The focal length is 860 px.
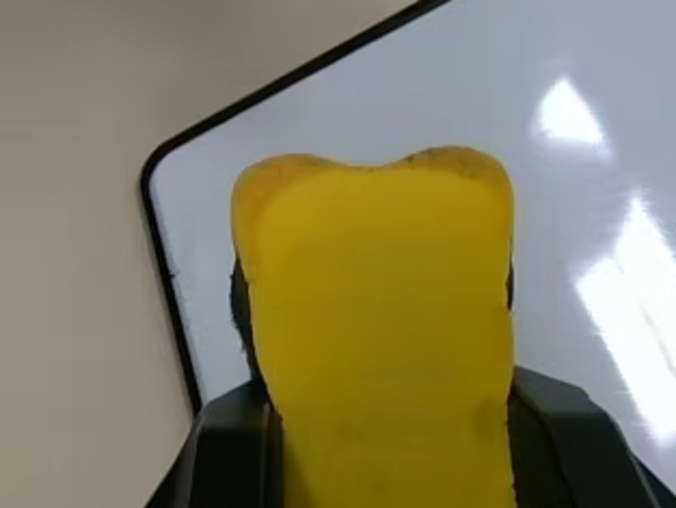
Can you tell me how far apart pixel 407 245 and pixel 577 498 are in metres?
0.032

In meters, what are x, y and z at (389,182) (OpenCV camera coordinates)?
(0.005, -0.008, 0.093)

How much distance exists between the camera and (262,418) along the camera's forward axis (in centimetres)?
8.6

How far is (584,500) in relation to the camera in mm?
71

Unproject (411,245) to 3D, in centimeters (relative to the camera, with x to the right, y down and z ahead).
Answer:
(0.8, -0.1, 9.1)

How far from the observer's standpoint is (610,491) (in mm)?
72

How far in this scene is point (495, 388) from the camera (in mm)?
89

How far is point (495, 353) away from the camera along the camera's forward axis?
90 mm

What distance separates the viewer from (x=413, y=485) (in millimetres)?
86

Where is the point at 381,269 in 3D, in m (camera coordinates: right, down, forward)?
(0.004, 0.002, 0.091)

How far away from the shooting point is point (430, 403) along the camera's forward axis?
0.289 feet

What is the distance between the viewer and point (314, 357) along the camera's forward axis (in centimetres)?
8.9

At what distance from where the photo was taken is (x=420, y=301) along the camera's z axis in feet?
0.295
